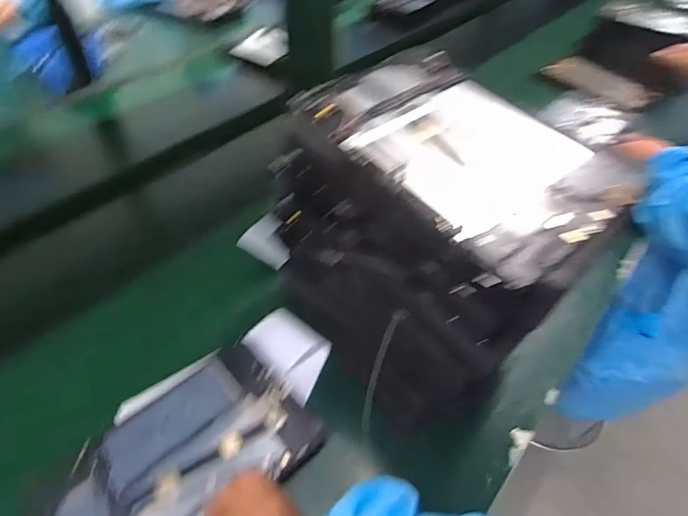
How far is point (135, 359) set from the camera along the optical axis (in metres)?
0.548

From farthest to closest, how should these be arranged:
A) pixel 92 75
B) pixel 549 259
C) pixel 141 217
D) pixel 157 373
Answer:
pixel 92 75 → pixel 141 217 → pixel 157 373 → pixel 549 259

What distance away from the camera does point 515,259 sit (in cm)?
26.2

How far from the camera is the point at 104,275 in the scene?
2.523 ft

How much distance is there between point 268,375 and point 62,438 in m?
0.238

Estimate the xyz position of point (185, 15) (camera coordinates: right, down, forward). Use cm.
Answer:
(-43.9, -67.3, 117.2)

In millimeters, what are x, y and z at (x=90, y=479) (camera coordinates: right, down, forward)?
(-236, 206, 395)

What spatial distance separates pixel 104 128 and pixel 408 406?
0.967 meters

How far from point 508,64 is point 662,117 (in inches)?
19.73

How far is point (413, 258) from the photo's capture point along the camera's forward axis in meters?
0.333

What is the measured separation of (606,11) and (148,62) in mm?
1130

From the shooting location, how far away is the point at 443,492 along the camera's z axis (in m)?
0.444

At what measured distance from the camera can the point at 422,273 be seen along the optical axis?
33.3cm

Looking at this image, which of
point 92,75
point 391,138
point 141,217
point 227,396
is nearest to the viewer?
point 391,138

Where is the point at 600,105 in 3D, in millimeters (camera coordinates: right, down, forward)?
(551, -329, 917)

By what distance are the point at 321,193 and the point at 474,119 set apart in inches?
5.67

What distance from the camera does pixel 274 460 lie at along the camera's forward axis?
1.369 feet

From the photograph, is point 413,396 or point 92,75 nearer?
point 413,396

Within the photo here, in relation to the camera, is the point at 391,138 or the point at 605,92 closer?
the point at 391,138

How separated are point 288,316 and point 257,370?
0.247ft

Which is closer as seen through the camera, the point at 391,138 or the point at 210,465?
the point at 391,138

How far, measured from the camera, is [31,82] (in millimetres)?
922

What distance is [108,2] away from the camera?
3.769 ft
